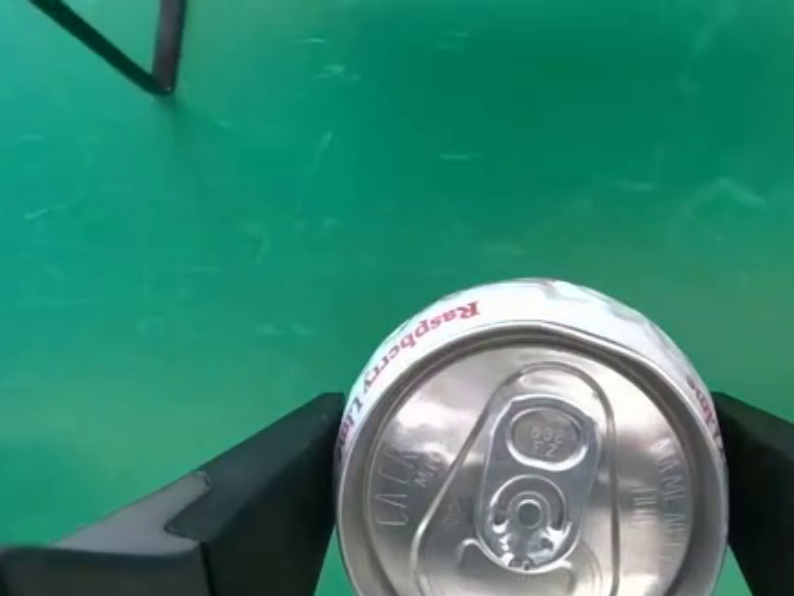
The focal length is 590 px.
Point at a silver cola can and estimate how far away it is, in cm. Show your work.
Pixel: (533, 466)
Edge pixels: (338, 466), (724, 466)
Size in pixels = 724 - 338 = 386 px
Real size ≈ 5.7 cm
Depth = focal length × real size / size in pixels = 590 × 5.7 / 386 = 8.7 cm
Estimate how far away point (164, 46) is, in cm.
27.8
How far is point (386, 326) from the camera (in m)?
0.266
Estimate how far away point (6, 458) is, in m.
0.270
